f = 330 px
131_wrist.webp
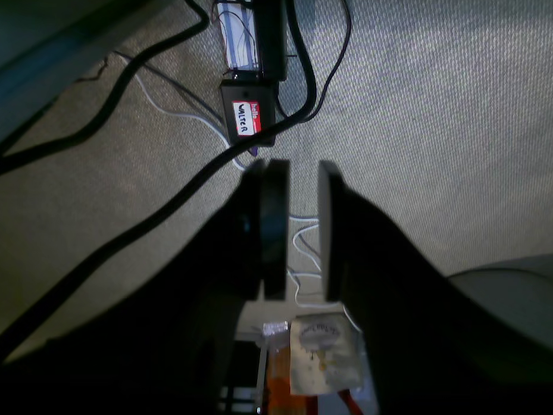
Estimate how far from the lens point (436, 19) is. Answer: Approximately 250 mm.
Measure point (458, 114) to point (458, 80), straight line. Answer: Approximately 35 mm.
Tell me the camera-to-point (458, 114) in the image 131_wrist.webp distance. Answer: Approximately 301 mm.
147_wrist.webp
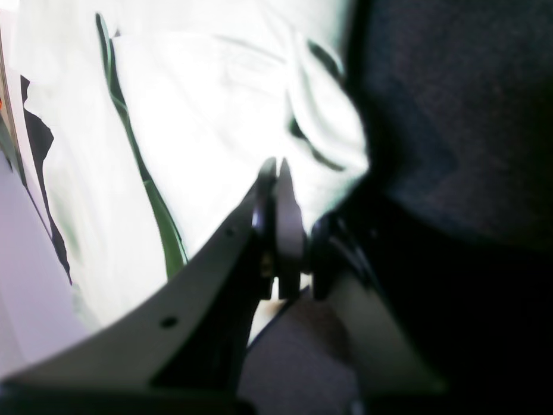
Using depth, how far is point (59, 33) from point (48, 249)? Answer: Approximately 598 mm.
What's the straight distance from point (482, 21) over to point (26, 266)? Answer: Approximately 860 mm.
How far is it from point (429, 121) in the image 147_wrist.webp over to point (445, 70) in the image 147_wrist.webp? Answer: Approximately 12 mm.
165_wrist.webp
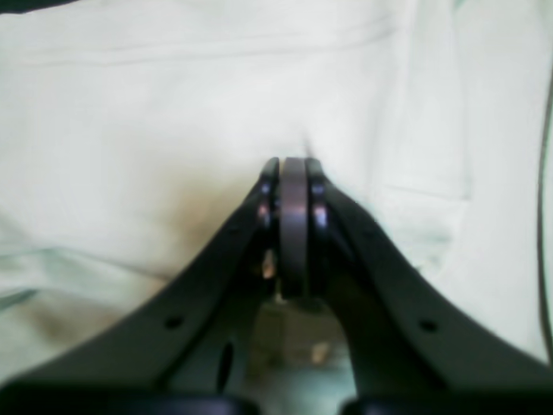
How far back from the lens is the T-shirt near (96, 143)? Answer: Approximately 156 mm.
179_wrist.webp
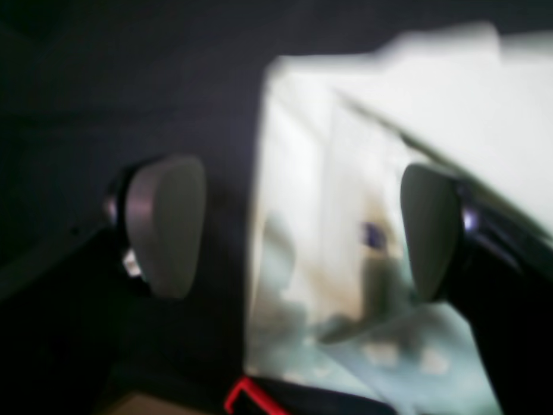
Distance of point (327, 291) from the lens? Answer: Approximately 207 mm.
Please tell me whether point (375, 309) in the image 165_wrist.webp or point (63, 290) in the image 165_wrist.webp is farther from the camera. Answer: Point (63, 290) in the image 165_wrist.webp.
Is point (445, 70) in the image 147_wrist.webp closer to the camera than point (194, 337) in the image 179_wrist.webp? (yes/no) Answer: Yes.
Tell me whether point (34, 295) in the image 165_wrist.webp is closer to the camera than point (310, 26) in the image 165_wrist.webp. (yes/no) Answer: No.
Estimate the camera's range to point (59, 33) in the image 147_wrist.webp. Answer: Approximately 267 mm.
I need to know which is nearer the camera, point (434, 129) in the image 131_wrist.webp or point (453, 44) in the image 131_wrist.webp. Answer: Point (453, 44) in the image 131_wrist.webp.
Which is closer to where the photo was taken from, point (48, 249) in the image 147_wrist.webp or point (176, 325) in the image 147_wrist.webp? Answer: Point (176, 325) in the image 147_wrist.webp.
